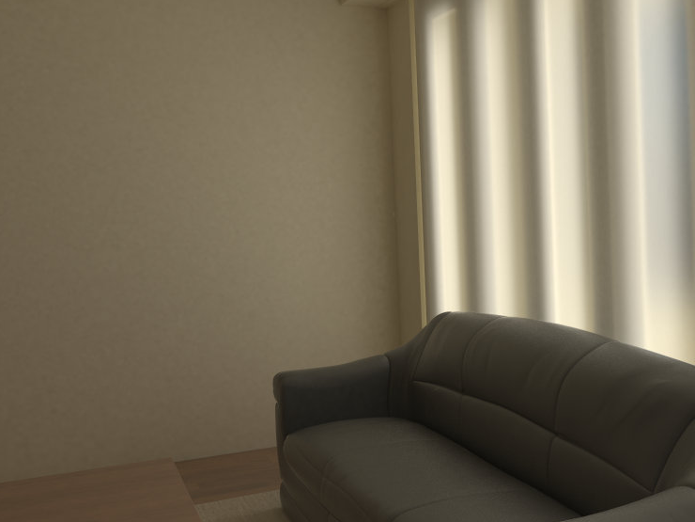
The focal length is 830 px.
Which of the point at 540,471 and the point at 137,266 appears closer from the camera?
the point at 540,471

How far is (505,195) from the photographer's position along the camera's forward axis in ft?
12.5

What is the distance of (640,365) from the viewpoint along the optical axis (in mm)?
2528

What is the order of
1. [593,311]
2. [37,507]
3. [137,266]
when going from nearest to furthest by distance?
[37,507] < [593,311] < [137,266]

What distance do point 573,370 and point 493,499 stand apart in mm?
493

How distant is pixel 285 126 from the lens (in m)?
4.90

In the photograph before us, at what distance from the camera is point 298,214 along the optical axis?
4.95m

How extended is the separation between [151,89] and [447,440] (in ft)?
8.44

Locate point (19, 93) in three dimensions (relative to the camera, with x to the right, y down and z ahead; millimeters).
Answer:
(-1716, -878, 4431)

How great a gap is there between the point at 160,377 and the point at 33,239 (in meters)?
1.01

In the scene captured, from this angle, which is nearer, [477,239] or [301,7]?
[477,239]

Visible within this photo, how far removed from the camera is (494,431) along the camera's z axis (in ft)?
10.2

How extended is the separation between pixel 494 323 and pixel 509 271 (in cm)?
48

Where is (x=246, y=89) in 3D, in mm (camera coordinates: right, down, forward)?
(-583, -989, 4814)

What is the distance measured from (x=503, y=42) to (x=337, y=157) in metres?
1.55

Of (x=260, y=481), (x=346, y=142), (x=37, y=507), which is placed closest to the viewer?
(x=37, y=507)

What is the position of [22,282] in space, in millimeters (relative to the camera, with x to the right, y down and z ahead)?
(-1706, 110, 4491)

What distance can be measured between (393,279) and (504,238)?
56.1 inches

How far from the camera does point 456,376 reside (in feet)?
11.3

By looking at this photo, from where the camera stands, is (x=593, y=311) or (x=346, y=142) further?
(x=346, y=142)

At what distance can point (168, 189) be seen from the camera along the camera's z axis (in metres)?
4.71

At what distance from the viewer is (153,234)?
469 cm

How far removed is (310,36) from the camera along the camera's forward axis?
16.1ft
